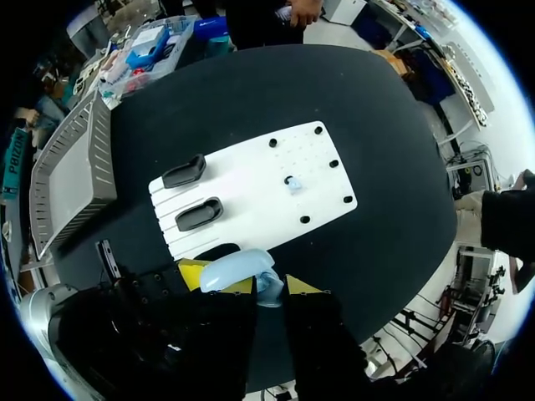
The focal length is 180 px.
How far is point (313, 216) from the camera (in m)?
0.26
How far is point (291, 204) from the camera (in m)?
0.25
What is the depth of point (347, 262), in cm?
27.2
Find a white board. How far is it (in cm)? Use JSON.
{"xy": [246, 173], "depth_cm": 24.4}
